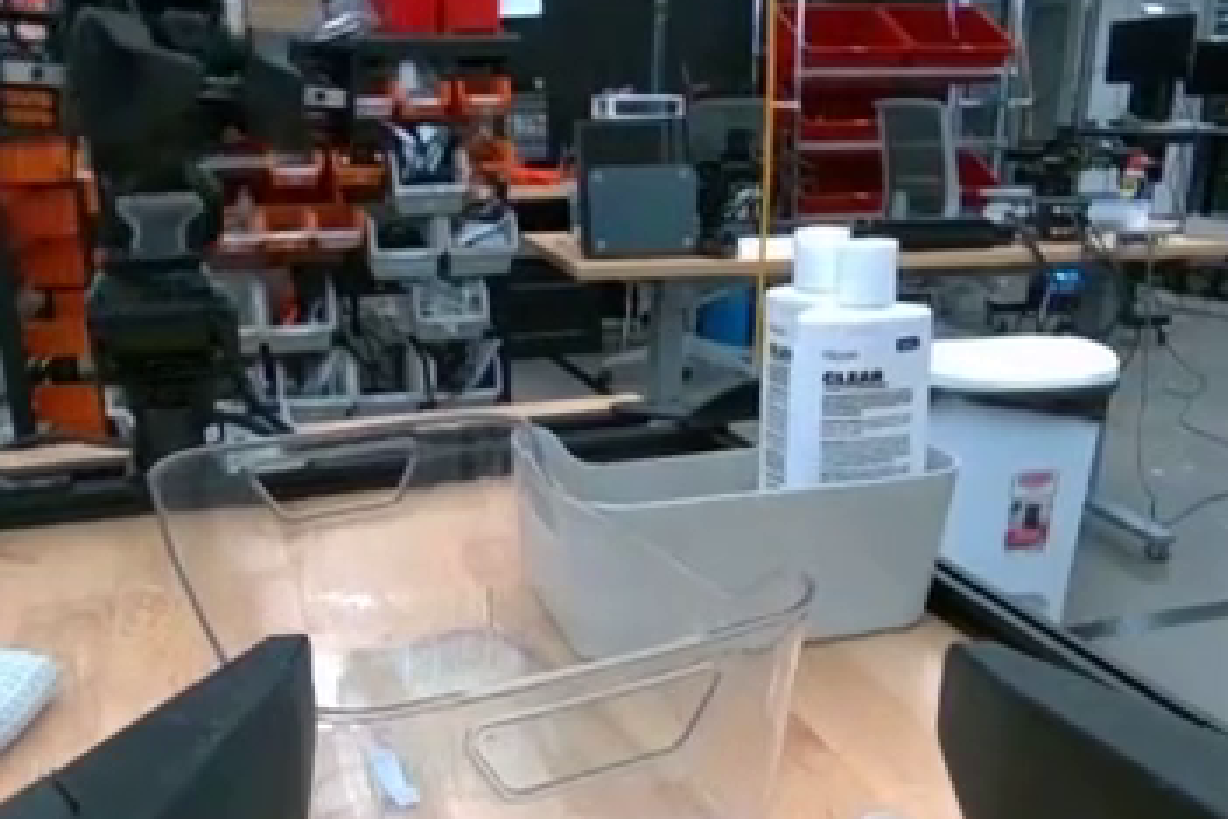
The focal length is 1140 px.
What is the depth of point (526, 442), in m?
0.584
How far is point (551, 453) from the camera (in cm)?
61.3
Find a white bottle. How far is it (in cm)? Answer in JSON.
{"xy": [848, 435], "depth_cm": 52.7}
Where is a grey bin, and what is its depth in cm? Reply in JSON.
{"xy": [855, 533], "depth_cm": 53.0}
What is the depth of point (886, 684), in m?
0.499
